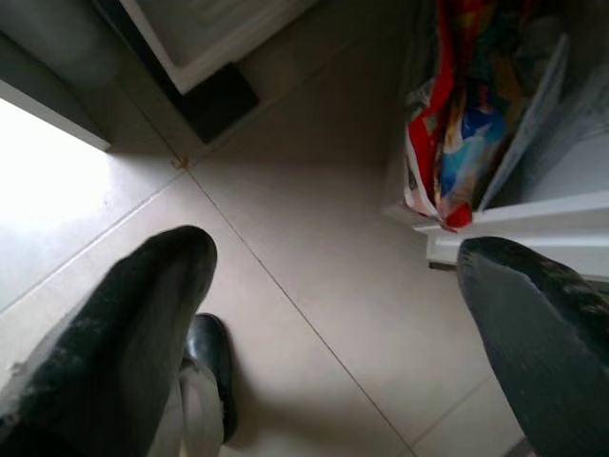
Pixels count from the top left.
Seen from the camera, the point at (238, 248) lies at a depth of 63.7 centimetres.
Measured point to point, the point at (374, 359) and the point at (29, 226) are 60.4 centimetres apart.
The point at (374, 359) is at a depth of 64.0 centimetres.
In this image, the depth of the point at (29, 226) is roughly 61.6 centimetres.
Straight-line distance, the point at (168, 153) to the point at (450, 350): 57.8 centimetres.
